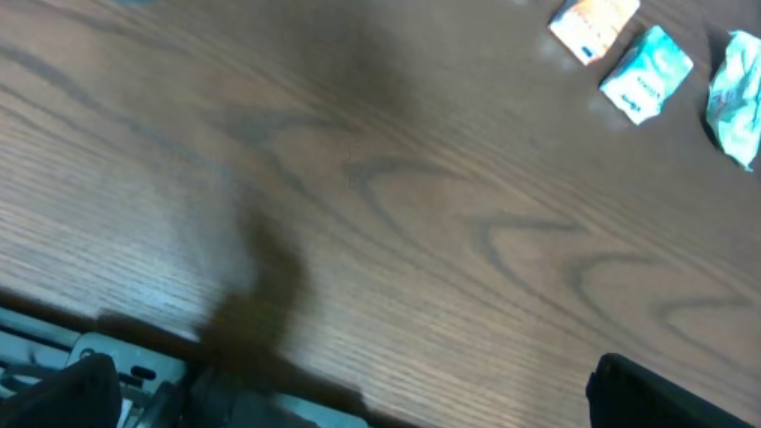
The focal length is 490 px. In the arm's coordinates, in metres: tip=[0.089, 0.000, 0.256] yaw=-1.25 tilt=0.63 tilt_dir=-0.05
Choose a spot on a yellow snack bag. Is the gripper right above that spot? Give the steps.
Yellow snack bag: pixel (589, 23)
Going straight down, the gripper lands at: (254, 303)
Gap right in the image ≈ 0.278 m
Gap up in the image ≈ 0.241 m
Image right, in the arm's axes = (cos(yaw), sin(yaw)) = (cos(-1.25), sin(-1.25)) = (0.315, -0.949)
Image up, in the arm's axes = (-sin(yaw), cos(yaw)) = (0.949, 0.315)
Move = gap right * image right + gap up * image up = 0.278 * (0.315, -0.949) + 0.241 * (0.949, 0.315) = (0.316, -0.188) m
Goal = tip + move = (0.089, 0.000) + (0.316, -0.188) = (0.405, -0.188) m
Length of the move = sqrt(0.316^2 + (-0.188)^2) = 0.368 m
Lined up (within 0.02 m)? 0.368 >= 0.02, so no
